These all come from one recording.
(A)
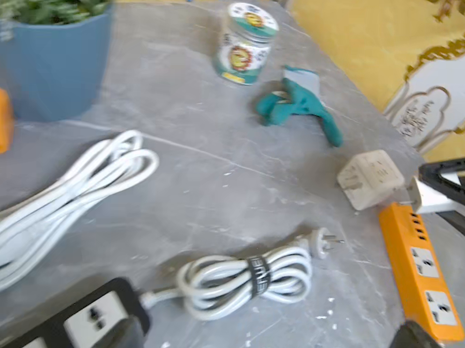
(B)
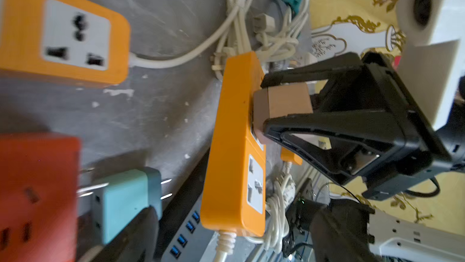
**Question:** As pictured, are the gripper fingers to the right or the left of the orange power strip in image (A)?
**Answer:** left

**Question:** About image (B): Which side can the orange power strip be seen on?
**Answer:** left

